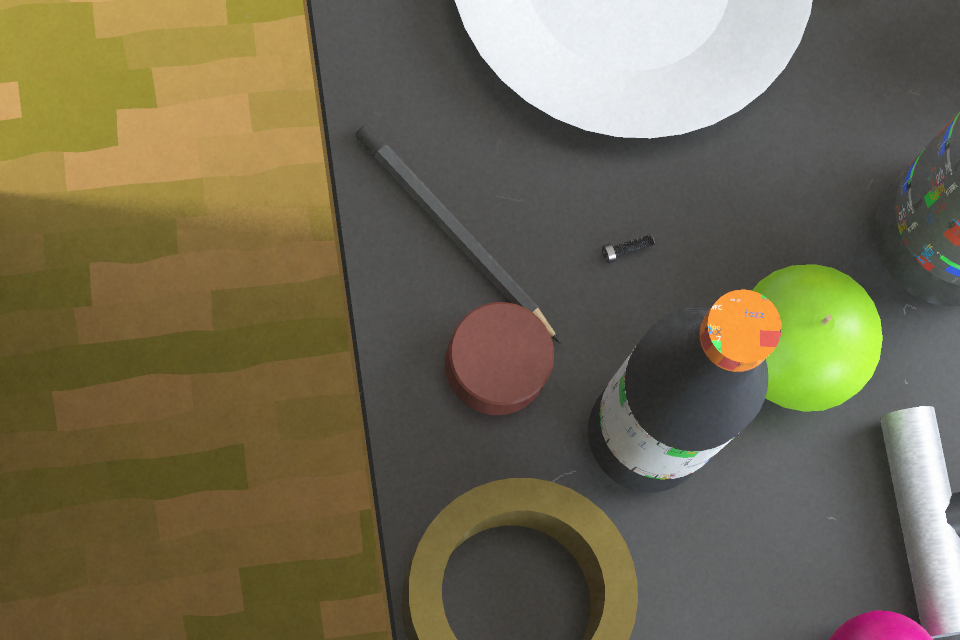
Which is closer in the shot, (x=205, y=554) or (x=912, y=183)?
(x=912, y=183)

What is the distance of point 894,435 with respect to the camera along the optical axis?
1.166 meters

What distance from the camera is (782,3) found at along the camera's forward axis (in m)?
1.219

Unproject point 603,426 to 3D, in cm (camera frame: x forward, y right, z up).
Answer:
(112.6, 5.8, -5.0)

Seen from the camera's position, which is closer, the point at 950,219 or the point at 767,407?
the point at 950,219

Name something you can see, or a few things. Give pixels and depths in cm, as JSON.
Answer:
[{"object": "cylinder", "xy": [499, 358], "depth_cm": 114.8}, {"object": "bottle", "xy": [685, 392], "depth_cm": 100.8}]

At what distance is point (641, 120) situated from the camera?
119.5 centimetres

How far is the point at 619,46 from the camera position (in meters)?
1.216

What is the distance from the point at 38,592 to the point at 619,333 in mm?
857

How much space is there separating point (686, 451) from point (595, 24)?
0.869 feet

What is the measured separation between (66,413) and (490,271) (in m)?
0.838

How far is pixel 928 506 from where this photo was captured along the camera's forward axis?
45.42 inches

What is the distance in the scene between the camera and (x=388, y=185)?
3.909ft

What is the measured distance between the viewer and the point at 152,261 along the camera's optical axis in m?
1.973

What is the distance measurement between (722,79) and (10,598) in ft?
3.010

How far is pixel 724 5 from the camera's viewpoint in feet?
4.025

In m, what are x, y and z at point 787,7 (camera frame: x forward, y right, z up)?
(1.217, 0.157, 0.159)

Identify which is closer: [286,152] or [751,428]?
[751,428]
